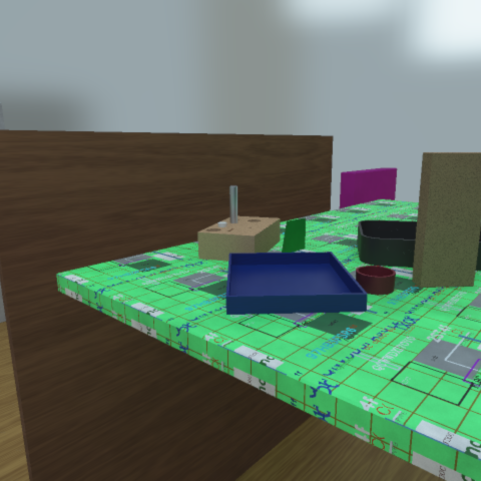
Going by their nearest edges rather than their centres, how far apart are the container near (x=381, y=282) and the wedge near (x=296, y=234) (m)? 0.188
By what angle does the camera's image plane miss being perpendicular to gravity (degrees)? 77
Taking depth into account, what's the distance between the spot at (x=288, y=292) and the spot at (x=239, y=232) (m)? 0.186
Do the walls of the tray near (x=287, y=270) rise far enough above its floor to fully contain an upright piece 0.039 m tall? no
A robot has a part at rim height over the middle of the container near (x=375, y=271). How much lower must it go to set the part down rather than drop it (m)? 0.019
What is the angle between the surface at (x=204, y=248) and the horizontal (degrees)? 90
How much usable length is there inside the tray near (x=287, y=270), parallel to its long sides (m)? 0.188
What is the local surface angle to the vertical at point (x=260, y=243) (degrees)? 0
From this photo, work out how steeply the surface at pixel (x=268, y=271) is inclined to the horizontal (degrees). 0
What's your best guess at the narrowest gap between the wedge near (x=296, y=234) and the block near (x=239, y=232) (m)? 0.025
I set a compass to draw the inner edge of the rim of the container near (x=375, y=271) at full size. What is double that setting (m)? 0.046
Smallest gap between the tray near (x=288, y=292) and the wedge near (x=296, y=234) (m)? 0.074
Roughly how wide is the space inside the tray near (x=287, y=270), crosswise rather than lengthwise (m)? 0.158
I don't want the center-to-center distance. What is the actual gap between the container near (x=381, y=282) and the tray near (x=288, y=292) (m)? 0.009
